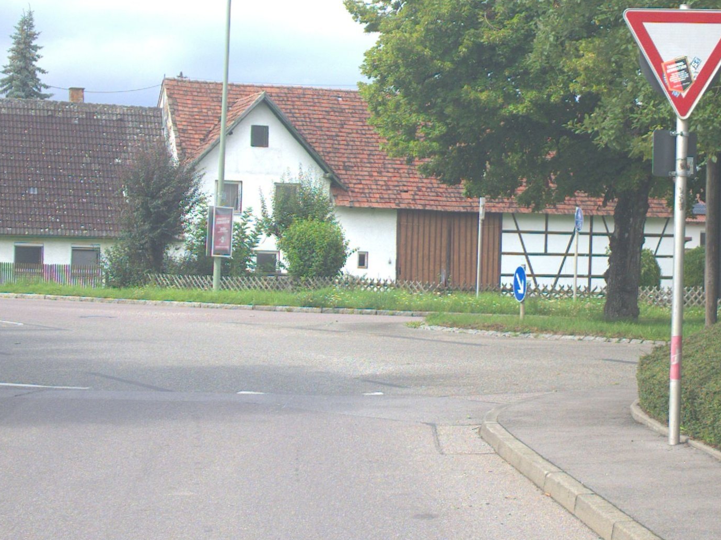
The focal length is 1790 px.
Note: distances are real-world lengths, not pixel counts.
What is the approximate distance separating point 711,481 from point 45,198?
56.9 metres

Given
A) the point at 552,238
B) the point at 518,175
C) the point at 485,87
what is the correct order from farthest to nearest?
the point at 552,238 > the point at 518,175 > the point at 485,87

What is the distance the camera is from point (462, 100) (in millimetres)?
29914

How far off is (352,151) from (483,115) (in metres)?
40.4

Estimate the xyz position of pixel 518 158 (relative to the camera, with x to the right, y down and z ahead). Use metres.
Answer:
(2.81, -1.99, 32.04)

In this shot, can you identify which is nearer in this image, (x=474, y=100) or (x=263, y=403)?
(x=263, y=403)

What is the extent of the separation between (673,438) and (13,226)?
177 feet

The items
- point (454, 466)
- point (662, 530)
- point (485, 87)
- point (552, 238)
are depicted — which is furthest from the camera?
point (552, 238)

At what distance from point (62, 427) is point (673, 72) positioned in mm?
5829

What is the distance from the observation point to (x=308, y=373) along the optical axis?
20.5 meters

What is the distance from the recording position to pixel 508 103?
29.0 m

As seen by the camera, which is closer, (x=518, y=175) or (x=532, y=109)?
(x=532, y=109)

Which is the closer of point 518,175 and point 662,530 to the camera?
point 662,530

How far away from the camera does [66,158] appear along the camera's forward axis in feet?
221

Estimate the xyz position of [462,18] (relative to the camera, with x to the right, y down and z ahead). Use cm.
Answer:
(166, -408, 2918)

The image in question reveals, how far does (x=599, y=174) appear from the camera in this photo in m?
31.1

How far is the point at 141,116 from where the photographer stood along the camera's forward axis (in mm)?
69766

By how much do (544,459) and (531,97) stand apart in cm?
1817

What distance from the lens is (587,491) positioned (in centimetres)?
1045

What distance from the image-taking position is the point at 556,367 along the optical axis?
859 inches

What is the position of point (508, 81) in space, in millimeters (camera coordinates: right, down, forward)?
(2427, -3076, 29440)

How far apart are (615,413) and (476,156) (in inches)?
707

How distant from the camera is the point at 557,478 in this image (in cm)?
1124
